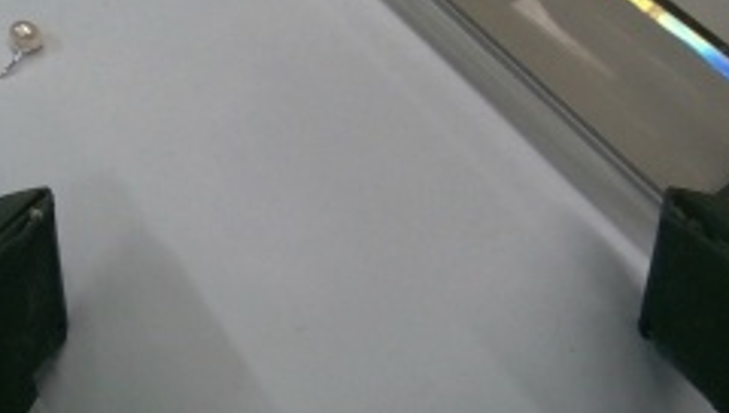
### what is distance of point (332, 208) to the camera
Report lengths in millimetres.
approx. 108 millimetres

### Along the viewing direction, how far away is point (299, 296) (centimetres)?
approx. 10.1 centimetres

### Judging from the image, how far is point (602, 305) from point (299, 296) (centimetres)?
approx. 4.6 centimetres

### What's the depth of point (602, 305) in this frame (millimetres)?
approx. 105 millimetres

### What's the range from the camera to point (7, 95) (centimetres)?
approx. 11.1 centimetres

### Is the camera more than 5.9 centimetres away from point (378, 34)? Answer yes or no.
yes

